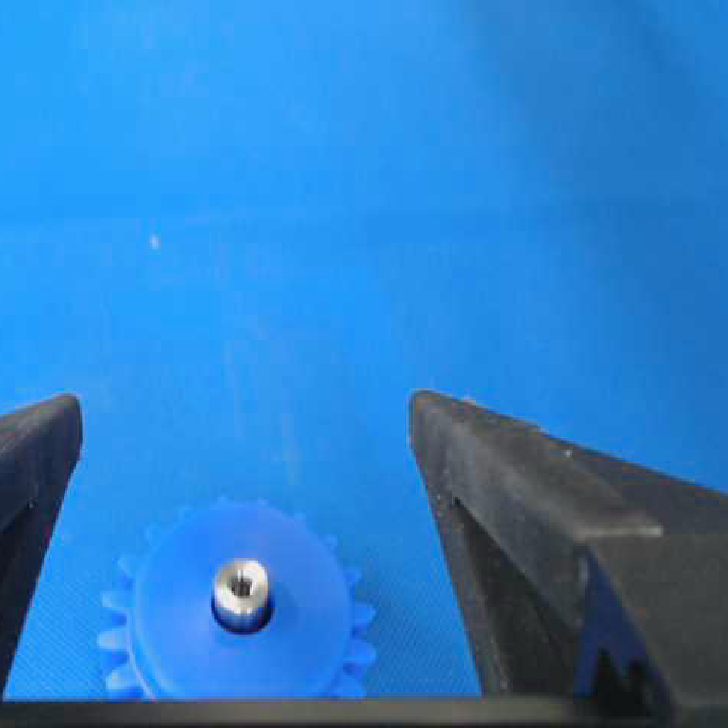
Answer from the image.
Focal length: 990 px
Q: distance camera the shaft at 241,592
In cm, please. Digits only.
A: 20.4
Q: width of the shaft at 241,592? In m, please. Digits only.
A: 0.012
